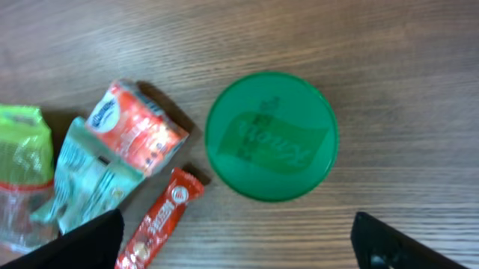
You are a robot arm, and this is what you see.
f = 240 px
Measured point to point, the red packet at pixel 183,190 and the green packet at pixel 97,180 are 7.4 cm apart.
The width across the green lid works out to 6.3 cm.
Of the red packet at pixel 183,190 and the green lid, the one nearer the lens is the green lid.
